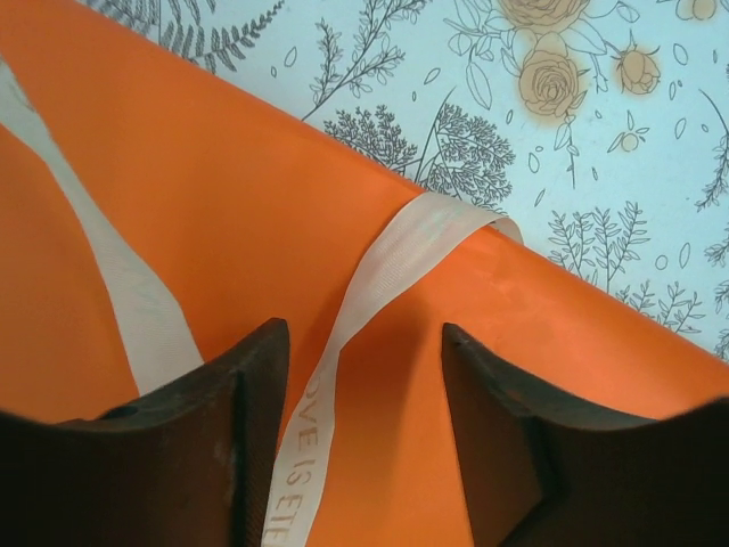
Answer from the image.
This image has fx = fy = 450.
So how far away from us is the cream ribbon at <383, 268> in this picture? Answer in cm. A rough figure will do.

15 centimeters.

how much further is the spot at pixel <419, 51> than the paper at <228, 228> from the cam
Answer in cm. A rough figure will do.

3 centimeters.

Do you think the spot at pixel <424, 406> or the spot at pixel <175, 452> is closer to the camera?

The spot at pixel <175, 452>.

